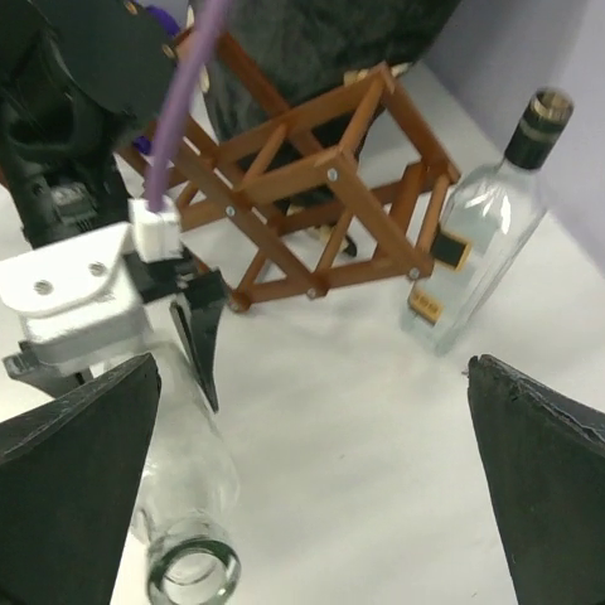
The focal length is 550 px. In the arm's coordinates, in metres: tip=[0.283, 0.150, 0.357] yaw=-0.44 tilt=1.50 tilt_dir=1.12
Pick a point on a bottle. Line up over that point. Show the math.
Bottle: at (492, 213)
Spot straight below the gripper: (256, 575)
Error right in the picture: about 0.155 m
Error up in the picture: about 0.221 m
Picture right, in the arm's axes = (cos(yaw), sin(yaw)) = (cos(-0.44), sin(-0.44)) = (0.905, -0.426)
Picture up, in the arm's axes = (-sin(yaw), cos(yaw)) = (0.426, 0.905)
Move = error right * picture right + error up * picture up = 0.155 * (0.905, -0.426) + 0.221 * (0.426, 0.905) = (0.234, 0.134) m
New position = tip + move = (0.283, 0.150) + (0.234, 0.134) = (0.517, 0.284) m
Length of the move = sqrt(0.234^2 + 0.134^2) = 0.270 m
Already lined up (within 0.02 m)? 0.270 >= 0.02, so no
